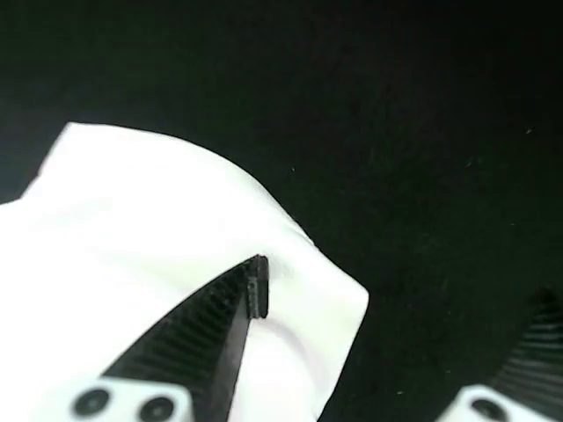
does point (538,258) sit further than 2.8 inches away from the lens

Yes.

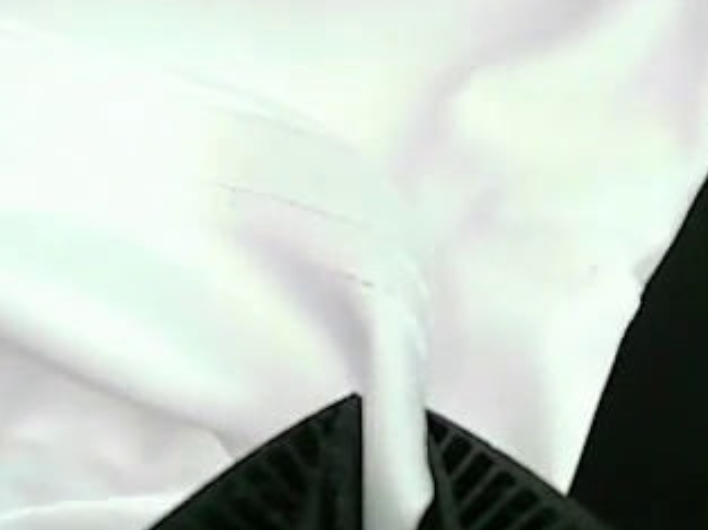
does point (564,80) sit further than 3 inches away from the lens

Yes.

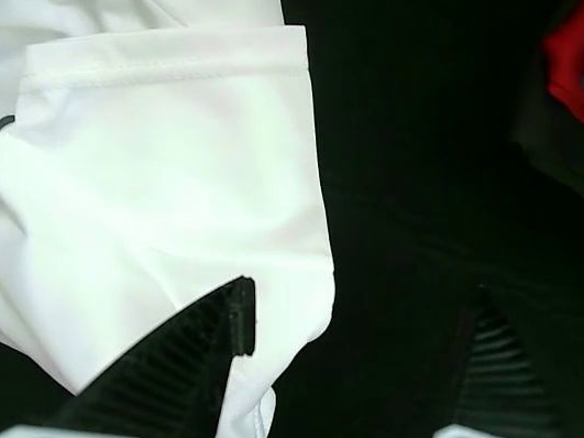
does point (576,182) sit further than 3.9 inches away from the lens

Yes.

